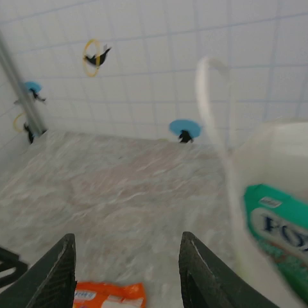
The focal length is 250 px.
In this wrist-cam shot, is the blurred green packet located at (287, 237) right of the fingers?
yes
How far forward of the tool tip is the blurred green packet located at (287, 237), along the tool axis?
99 mm along the approach axis.
